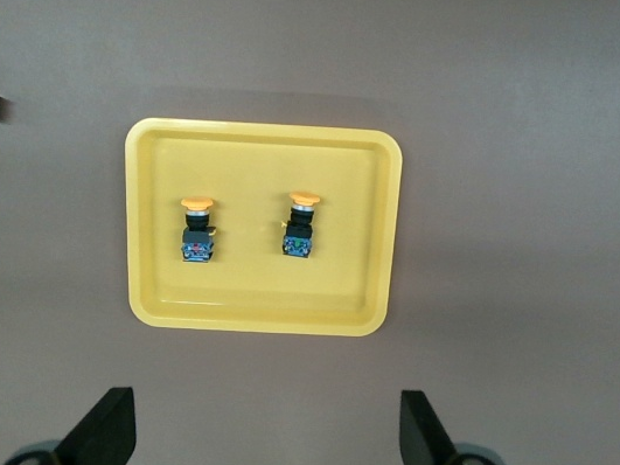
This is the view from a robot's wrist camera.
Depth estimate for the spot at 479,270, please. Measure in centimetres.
60.9 cm
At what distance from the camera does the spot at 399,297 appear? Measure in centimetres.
61.4 cm
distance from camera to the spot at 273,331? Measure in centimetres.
59.7 cm
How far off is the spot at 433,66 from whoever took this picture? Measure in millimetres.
555 mm
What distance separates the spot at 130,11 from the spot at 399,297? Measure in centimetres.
49.3 cm
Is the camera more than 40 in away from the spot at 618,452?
no
